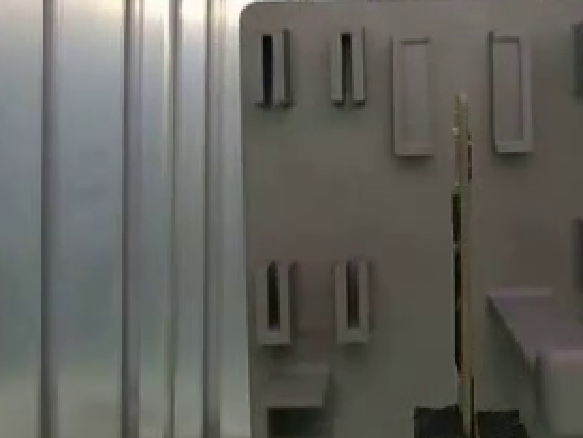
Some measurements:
Along the viewing direction, how far away is the surface at column 148, row 272?
1: 293 millimetres 2: 434 millimetres
2
Along the viewing direction, how far away is the grey fixture plate seen at column 537, row 219?
1: 566 millimetres 2: 398 millimetres
2
Along the viewing direction, how far away is the surface at column 201, row 92?
1: 421 millimetres 2: 656 millimetres
1
Along the viewing direction, how far away is the surface at column 152, row 148?
1: 770 millimetres 2: 427 millimetres
2
Along the viewing direction, how far away is the surface at column 411, row 274?
1: 195 millimetres 2: 1789 millimetres 3: 855 millimetres 4: 408 millimetres
4
Along the viewing direction, how far away is the surface at column 109, row 30?
1: 423 millimetres 2: 237 millimetres
1
